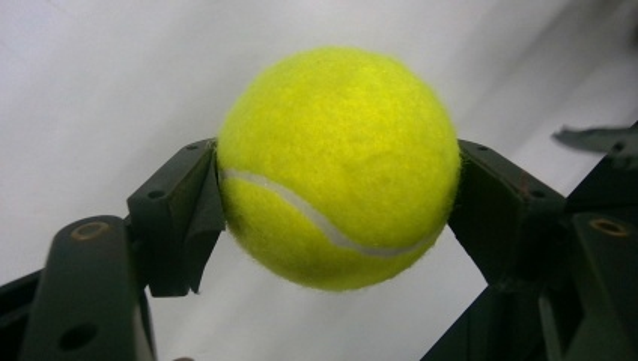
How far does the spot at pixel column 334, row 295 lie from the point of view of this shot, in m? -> 0.199m.
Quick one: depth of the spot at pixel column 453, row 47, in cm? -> 18.4cm.
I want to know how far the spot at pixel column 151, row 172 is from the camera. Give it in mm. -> 175mm.
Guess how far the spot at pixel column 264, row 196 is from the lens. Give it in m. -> 0.079m.
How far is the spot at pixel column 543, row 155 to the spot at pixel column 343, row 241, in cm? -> 18.5cm.
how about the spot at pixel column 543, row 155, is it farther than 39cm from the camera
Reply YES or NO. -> NO.
